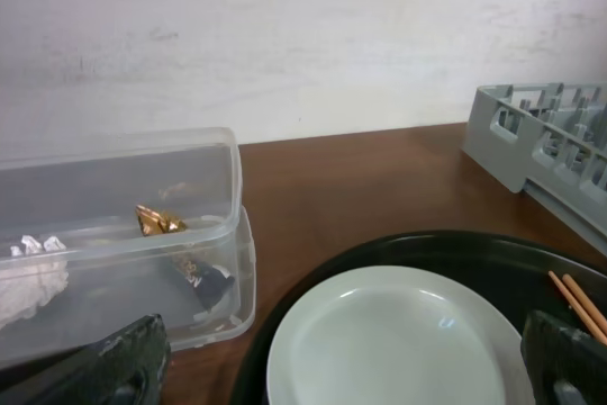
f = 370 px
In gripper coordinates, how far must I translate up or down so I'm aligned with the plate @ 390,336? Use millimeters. down by 154 mm
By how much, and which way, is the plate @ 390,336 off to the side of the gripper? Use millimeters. right by 35 mm
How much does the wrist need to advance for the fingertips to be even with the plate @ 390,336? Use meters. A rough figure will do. 0.15 m
